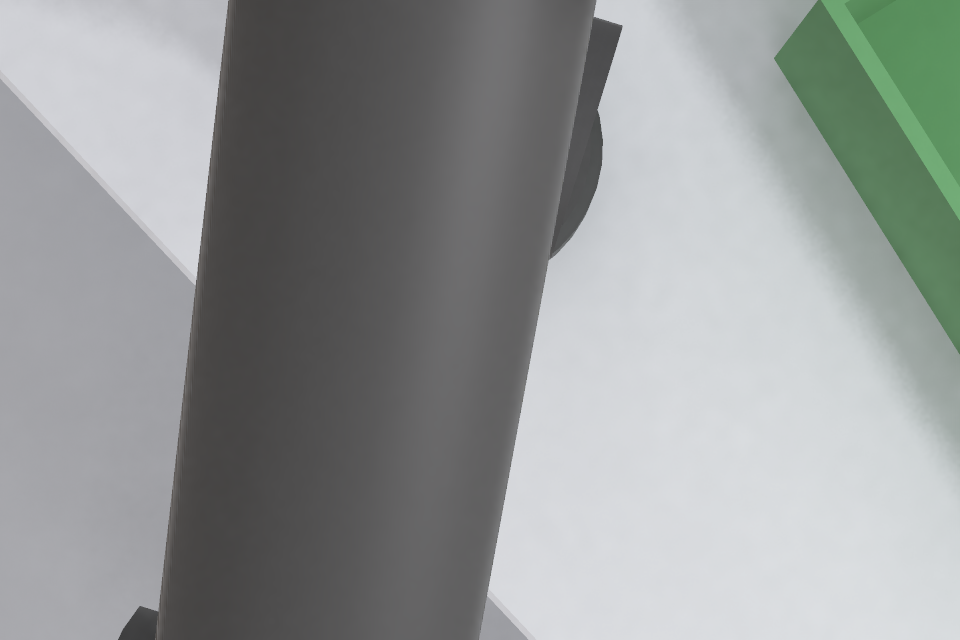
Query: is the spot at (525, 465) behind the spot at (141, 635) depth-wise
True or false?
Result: True
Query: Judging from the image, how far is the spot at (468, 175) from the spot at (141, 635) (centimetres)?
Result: Somewhere around 11.7 centimeters.
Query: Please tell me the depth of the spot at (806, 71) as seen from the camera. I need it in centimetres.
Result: Roughly 84.2 centimeters.
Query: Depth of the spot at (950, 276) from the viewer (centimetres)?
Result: I'd estimate 81.6 centimeters.
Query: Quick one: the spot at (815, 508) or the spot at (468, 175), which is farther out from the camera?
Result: Farther: the spot at (815, 508)
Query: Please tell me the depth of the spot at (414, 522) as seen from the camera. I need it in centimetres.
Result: The camera is 39.6 centimeters from the spot at (414, 522).
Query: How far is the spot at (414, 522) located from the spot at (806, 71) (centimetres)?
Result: I get 47.3 centimeters.
